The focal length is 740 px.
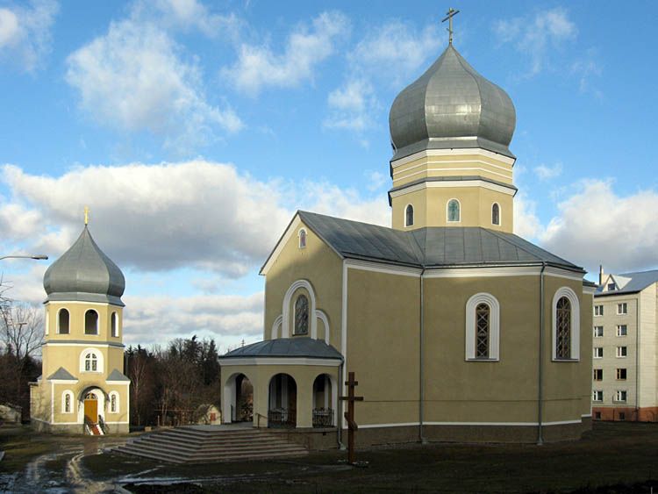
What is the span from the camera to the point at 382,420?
2598 centimetres

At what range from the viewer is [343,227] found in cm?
2828

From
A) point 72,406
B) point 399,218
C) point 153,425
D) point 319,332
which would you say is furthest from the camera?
point 153,425

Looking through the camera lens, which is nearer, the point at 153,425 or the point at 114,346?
the point at 114,346

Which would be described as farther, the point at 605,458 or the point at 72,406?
the point at 72,406

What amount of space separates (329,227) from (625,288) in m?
31.4

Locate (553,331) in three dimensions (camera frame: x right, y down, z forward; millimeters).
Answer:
(8145, 3060, 26953)

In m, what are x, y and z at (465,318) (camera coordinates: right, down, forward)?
(5.03, 2.66, 27.38)

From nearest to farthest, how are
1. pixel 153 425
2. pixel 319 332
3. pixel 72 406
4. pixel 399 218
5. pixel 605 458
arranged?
pixel 605 458
pixel 319 332
pixel 399 218
pixel 72 406
pixel 153 425

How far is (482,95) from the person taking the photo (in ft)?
100

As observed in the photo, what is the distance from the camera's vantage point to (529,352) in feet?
87.5

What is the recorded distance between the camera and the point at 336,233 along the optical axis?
27.3 m

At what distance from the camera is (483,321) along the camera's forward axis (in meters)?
27.4

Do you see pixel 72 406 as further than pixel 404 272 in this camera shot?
Yes

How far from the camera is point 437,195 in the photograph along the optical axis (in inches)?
1198

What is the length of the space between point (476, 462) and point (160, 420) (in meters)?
37.0

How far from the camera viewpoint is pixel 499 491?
14977 millimetres

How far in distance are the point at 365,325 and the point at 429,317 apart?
125 inches

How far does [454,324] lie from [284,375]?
260 inches

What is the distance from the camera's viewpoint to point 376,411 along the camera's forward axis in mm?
25844

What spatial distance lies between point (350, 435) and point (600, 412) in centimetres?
3583

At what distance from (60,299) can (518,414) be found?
23728 mm

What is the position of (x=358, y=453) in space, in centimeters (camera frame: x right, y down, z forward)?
(95, 667, 2400)
